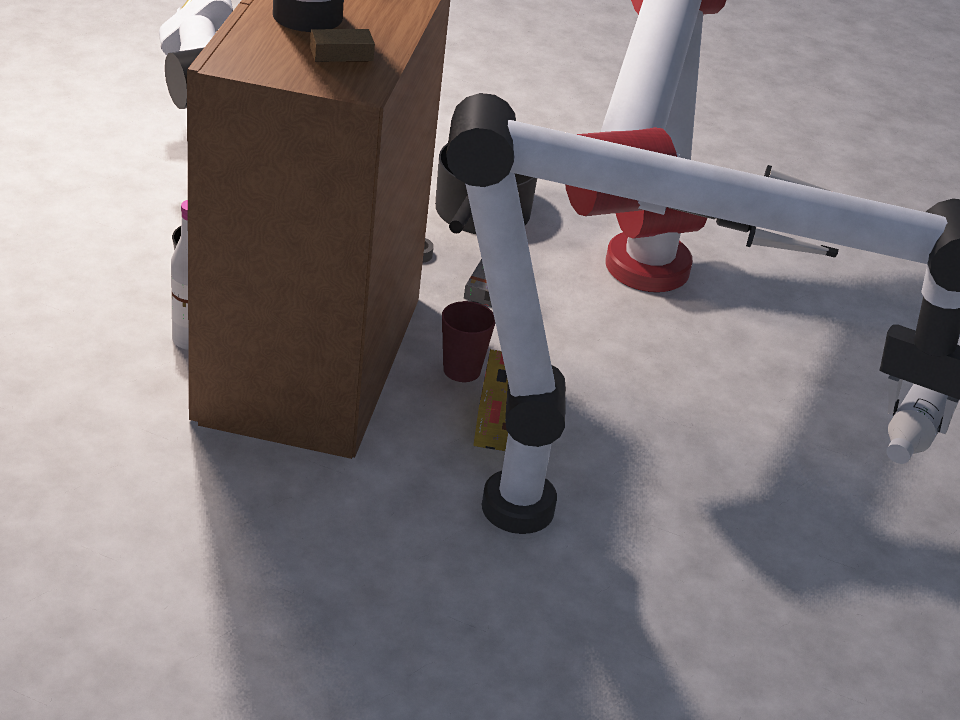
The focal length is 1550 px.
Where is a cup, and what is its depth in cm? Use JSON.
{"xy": [465, 339], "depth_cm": 221.2}
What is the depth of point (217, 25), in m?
2.553
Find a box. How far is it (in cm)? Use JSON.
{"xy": [342, 45], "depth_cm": 185.3}
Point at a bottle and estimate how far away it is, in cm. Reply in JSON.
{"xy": [915, 423], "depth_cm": 190.2}
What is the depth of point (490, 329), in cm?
221.9
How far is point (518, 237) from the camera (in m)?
1.786
